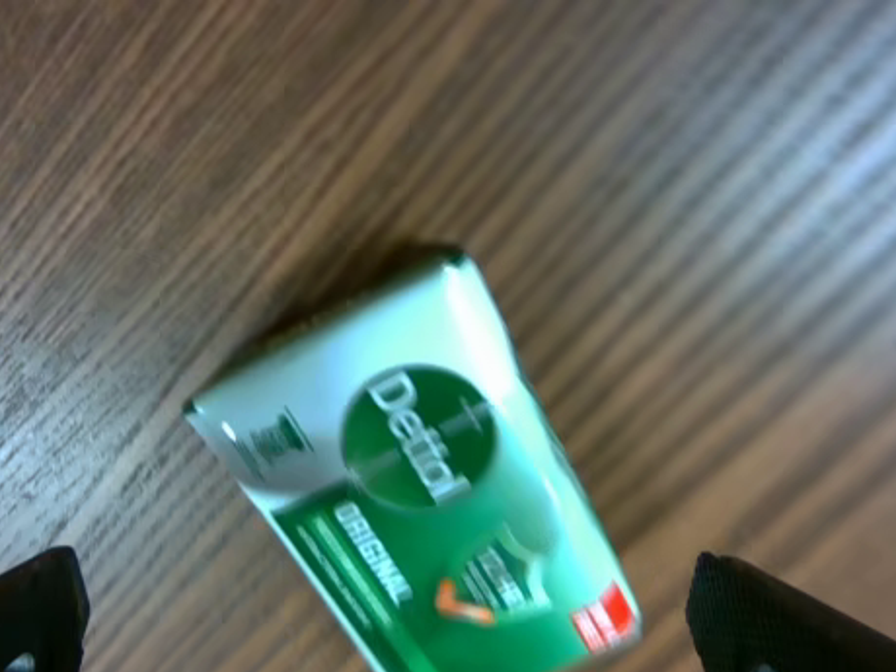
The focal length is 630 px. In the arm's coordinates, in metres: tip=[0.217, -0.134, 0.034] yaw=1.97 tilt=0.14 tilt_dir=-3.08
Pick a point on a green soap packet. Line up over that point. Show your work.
Green soap packet: pixel (376, 429)
Spot straight below the gripper: (397, 504)
Offset right in the image ≈ -0.003 m
Offset up in the image ≈ 0.015 m
Image right, in the arm's axes = (cos(yaw), sin(yaw)) = (cos(1.97), sin(1.97)) = (-0.389, 0.921)
Image up, in the arm's axes = (-sin(yaw), cos(yaw)) = (-0.921, -0.389)
Move = offset right · image right + offset up · image up = -0.003 · (-0.389, 0.921) + 0.015 · (-0.921, -0.389) = (-0.013, -0.009) m
New position = tip + move = (0.217, -0.134) + (-0.013, -0.009) = (0.204, -0.143) m
Length of the move = √((-0.013)² + (-0.009)²) = 0.016 m
Already lined up (within 0.02 m)? 0.016 < 0.02, so yes
